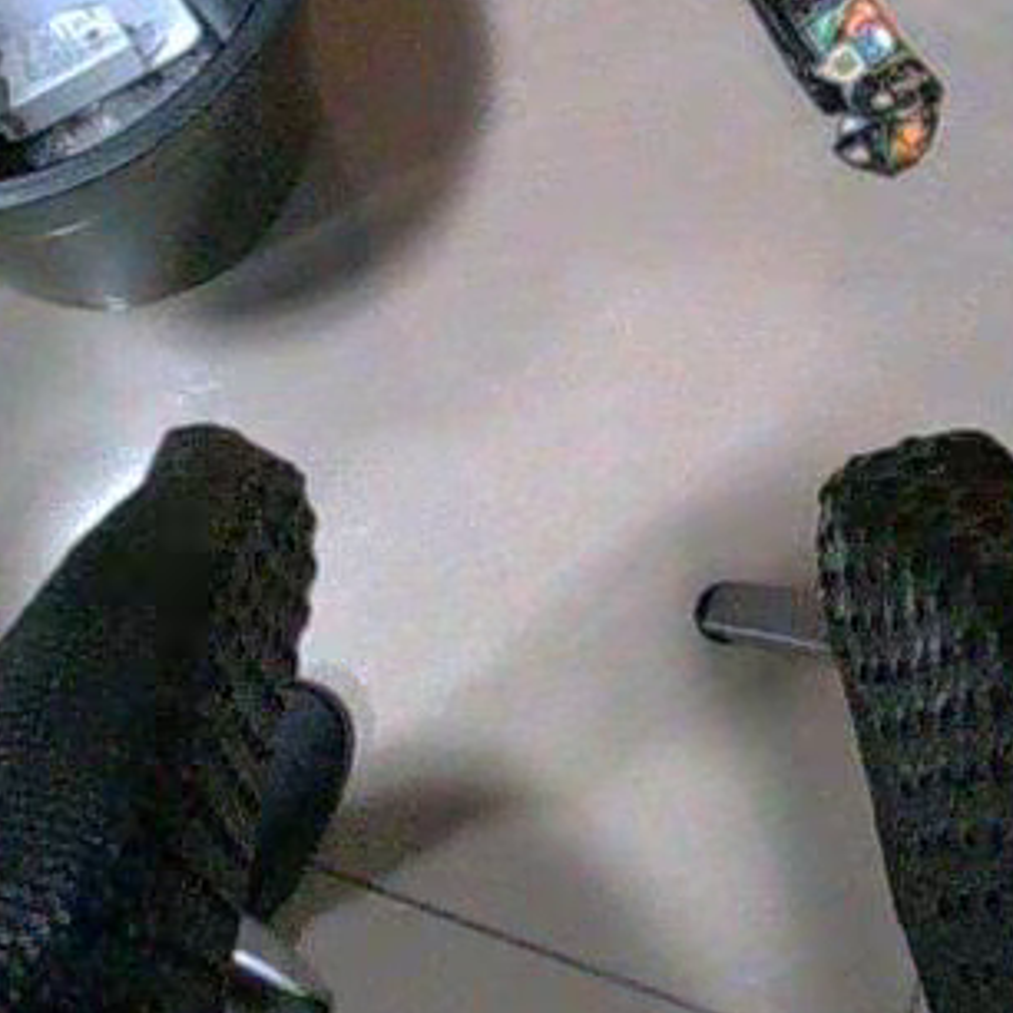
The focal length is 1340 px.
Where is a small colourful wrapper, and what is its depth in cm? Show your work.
Position in the image: (842, 57)
Opposite edges: (798, 82), (896, 26)
Apparent size = √((896 - 798)² + (82 - 26)²) = 113 px
Real size ≈ 5.5 cm
Depth = focal length · real size / apparent size = 1340 · 5.5 / 113 = 65.2 cm
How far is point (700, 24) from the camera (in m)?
0.66
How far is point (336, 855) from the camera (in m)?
0.60
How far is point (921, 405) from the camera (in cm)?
63.7
